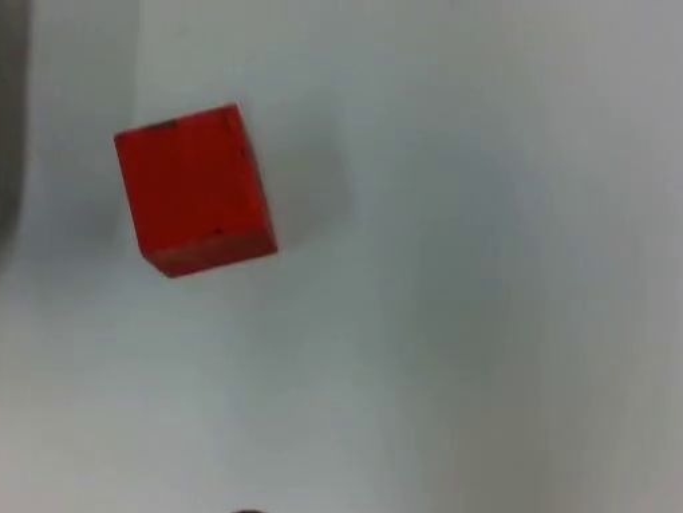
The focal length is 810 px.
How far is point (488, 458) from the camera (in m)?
0.328
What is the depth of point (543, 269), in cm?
33.4
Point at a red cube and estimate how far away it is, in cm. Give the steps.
Location: (194, 190)
Opposite edges: (176, 120), (213, 266)
Span in the image = sqrt((213 - 176)^2 + (266 - 120)^2) = 151 px
Physical span: about 6.0 cm
Depth = focal length * physical span / span in the image = 810 * 6.0 / 151 = 32.2 cm
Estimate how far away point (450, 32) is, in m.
0.348
